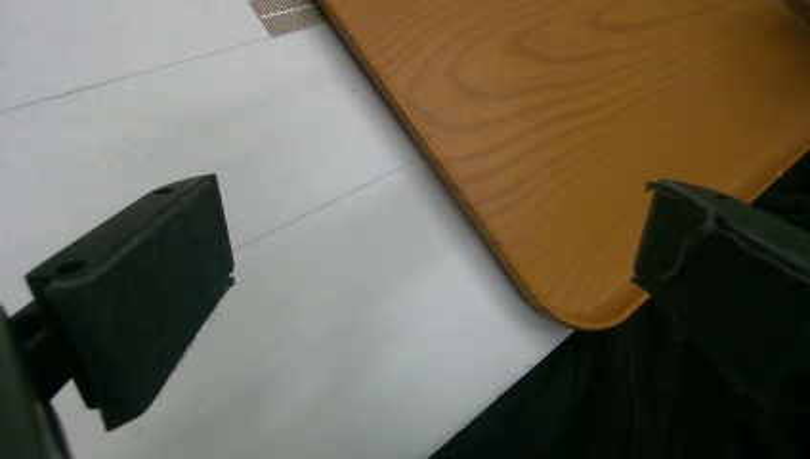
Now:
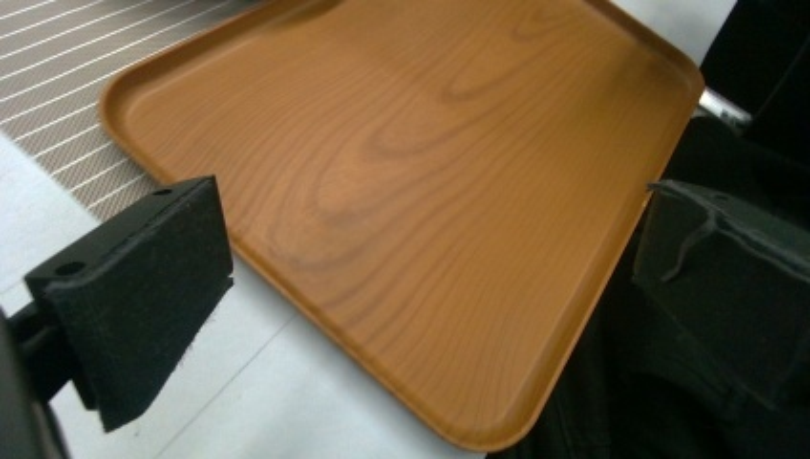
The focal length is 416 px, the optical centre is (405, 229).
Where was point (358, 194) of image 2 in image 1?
[495, 78]
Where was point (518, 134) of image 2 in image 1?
[657, 77]
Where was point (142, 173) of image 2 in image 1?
[309, 5]
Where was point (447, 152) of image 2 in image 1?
[585, 70]
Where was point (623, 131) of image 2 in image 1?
[768, 106]
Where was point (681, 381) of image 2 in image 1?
hidden
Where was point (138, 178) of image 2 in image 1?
[305, 8]
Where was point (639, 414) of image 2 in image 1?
[721, 370]
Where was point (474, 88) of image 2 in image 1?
[623, 24]
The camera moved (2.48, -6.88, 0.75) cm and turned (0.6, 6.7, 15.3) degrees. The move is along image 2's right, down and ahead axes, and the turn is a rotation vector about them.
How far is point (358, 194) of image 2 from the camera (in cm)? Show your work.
Same point in image 1: (495, 78)
Lens distortion: small
Without the rotation = (495, 78) rotated by (-0.6, -6.7, -15.3) degrees = (404, 73)
Shift in y = 73 - 194 = -121 px
Pixels from centre = 73 - 229 = -156 px
Depth = (focal length * move down - pixels from centre * move ahead) / shift = (416 * (-6.88) - (-156) * 0.75) / (-121) = (-2862.08 - (-117)) / (-121) = -2745.08 / (-121) = 22.7 cm
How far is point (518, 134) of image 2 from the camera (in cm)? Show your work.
Same point in image 1: (657, 77)
Lens distortion: small
Without the rotation = (657, 77) rotated by (-0.6, -6.7, -15.3) degrees = (550, 39)
Shift in y = 39 - 134 = -95 px
Pixels from centre = 39 - 229 = -190 px
Depth = (focal length * move down - pixels from centre * move ahead) / shift = (416 * (-6.88) - (-190) * 0.75) / (-95) = (-2862.08 - (-142.5)) / (-95) = -2719.58 / (-95) = 28.6 cm
